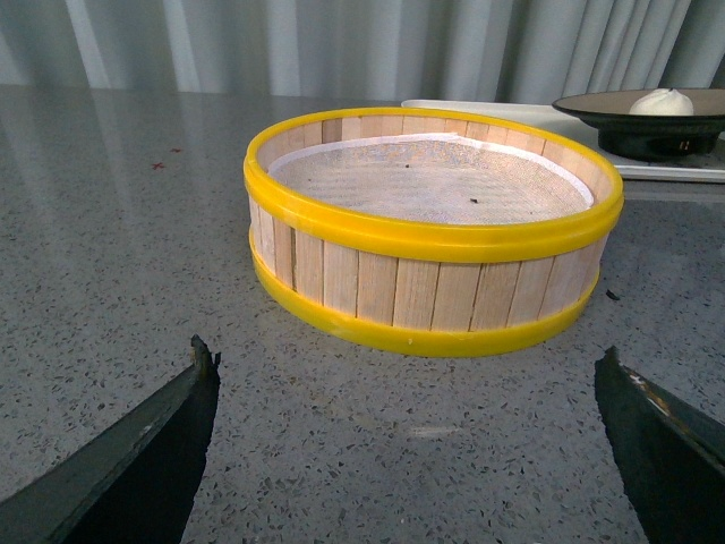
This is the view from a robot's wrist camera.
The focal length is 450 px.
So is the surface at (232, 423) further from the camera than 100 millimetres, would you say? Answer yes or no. Yes
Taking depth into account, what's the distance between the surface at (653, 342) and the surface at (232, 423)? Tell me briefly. 209 millimetres
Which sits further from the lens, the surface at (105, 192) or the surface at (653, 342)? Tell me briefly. The surface at (105, 192) is more distant.
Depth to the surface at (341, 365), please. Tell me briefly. Around 207 millimetres.
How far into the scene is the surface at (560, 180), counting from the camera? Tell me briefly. Approximately 309 millimetres.
